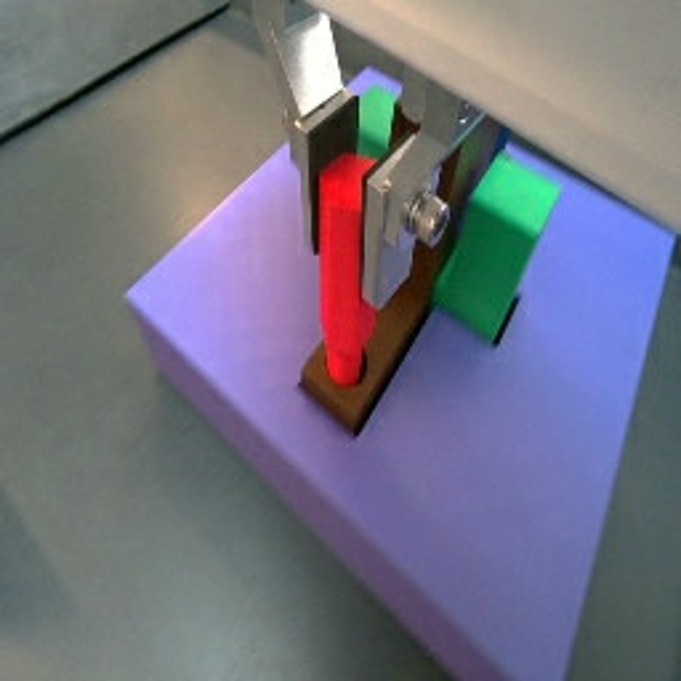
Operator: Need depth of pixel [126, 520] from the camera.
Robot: 21.7 centimeters
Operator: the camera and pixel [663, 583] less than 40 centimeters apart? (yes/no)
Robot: yes
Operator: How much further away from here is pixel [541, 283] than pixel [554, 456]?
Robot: 4.7 centimeters
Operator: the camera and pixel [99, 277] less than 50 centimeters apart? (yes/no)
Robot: yes
